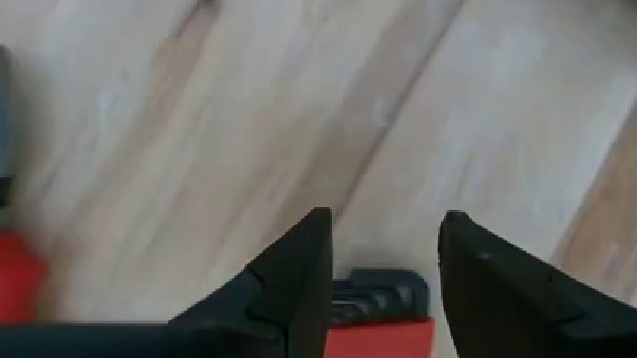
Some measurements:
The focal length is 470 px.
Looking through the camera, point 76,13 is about 14 centimeters away.
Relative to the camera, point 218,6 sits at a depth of 14 centimeters.
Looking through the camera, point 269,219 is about 15 centimeters away.
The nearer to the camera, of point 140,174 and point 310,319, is point 310,319.
